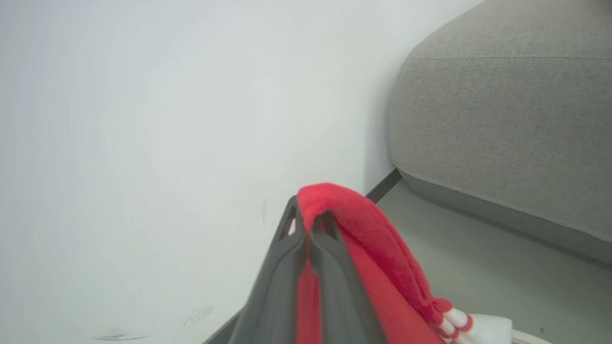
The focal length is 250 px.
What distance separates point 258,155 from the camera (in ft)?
1.176

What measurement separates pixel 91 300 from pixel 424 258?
50.9 cm

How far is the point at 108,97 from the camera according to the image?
23.3 cm

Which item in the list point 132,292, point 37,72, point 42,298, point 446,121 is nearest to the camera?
point 37,72

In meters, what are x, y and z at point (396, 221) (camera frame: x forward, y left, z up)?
(0.553, -0.201, -0.109)

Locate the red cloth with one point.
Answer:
[378, 266]

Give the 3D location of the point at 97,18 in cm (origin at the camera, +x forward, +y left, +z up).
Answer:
(20.7, 17.9, 13.3)

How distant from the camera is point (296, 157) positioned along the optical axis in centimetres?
40.5

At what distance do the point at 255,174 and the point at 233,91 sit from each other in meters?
0.120

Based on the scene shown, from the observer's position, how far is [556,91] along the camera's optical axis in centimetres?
27.8

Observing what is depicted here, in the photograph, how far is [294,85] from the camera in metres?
0.355

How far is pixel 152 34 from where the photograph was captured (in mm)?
235

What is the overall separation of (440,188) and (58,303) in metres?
0.576

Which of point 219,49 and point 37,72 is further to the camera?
point 219,49

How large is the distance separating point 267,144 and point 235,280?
235mm

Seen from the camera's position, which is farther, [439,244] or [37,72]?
[439,244]

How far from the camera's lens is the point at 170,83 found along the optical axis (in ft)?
0.853

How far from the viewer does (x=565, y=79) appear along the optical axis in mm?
270
